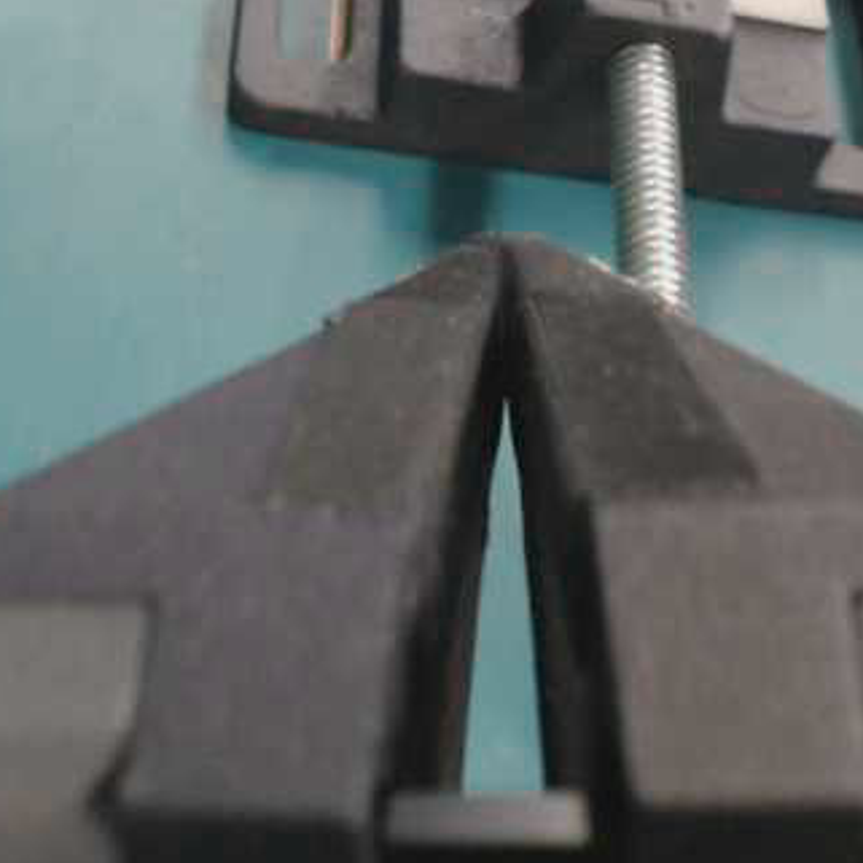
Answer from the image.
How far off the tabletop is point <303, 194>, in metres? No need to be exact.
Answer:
0.00m.
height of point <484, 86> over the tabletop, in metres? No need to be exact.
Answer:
0.03m.
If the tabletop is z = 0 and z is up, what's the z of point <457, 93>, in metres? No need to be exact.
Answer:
0.02m.
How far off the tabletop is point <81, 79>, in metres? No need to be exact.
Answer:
0.00m.
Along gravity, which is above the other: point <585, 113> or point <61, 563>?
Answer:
Point <61, 563>.
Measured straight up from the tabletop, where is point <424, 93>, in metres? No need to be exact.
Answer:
0.02m.
